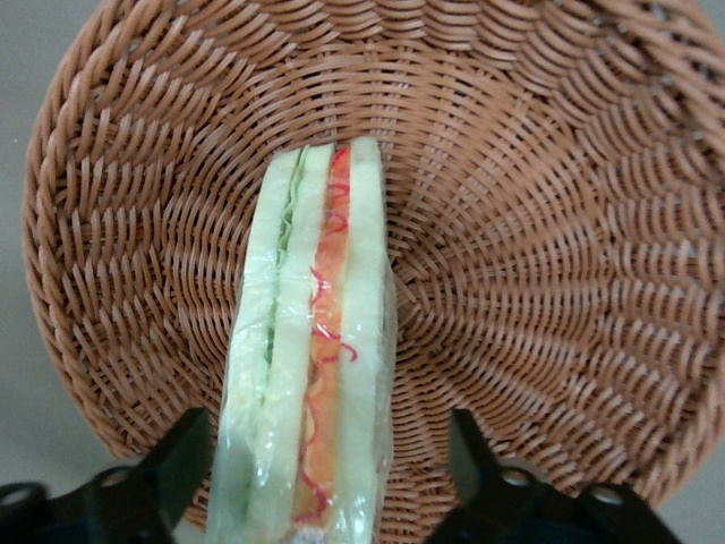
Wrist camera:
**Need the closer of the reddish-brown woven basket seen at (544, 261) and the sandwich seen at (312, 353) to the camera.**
The sandwich

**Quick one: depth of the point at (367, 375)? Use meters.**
0.14 m

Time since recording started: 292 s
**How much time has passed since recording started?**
292 s

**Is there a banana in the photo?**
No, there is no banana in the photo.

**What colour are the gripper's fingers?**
Black

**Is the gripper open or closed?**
Open

